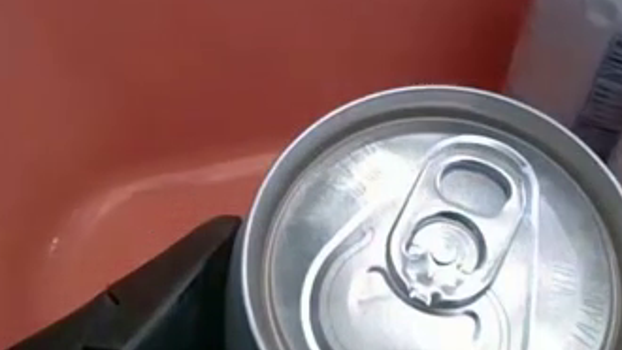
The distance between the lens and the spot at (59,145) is 23 centimetres.
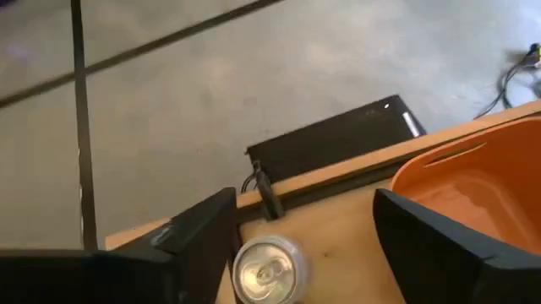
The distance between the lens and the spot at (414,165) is 26 centimetres.
